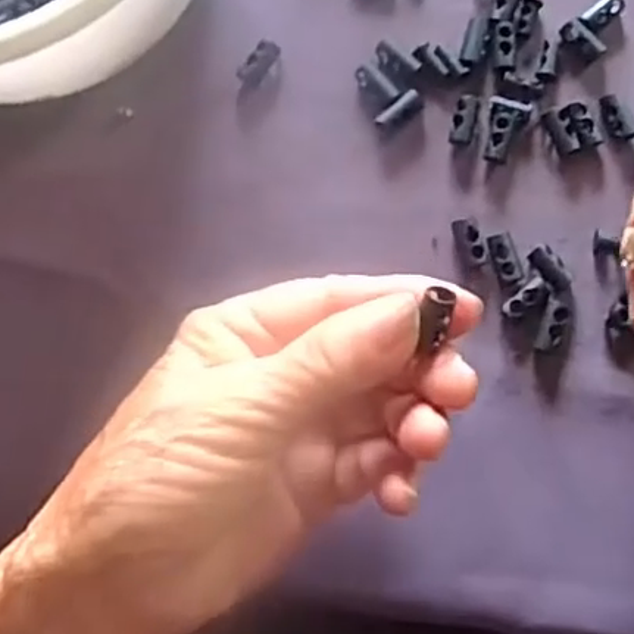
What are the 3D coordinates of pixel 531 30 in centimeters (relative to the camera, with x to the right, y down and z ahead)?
(8.2, -10.9, 30.8)

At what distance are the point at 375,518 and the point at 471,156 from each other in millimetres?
131

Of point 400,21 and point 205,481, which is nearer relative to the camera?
point 205,481

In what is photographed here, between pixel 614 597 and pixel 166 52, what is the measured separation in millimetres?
251

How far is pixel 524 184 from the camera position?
310mm

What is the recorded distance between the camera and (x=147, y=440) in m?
0.23

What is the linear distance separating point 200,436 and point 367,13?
6.94 inches

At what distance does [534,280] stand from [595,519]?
83 mm

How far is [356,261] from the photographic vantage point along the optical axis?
0.32 meters

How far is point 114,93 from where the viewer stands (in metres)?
0.32

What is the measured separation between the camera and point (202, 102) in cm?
32.2

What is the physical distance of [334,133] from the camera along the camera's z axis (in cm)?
31.8

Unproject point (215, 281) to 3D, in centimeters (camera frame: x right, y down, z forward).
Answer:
(-3.6, -1.4, 32.0)

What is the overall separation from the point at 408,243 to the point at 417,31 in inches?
3.22

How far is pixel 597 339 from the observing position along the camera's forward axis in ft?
0.99

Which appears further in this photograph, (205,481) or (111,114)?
(111,114)

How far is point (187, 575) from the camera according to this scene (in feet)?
0.81

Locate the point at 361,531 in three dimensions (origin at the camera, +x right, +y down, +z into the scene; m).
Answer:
(0.016, 0.070, 0.304)

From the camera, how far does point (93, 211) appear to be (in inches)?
12.61

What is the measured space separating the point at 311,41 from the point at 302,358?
14.4cm

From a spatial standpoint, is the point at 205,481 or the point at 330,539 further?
the point at 330,539
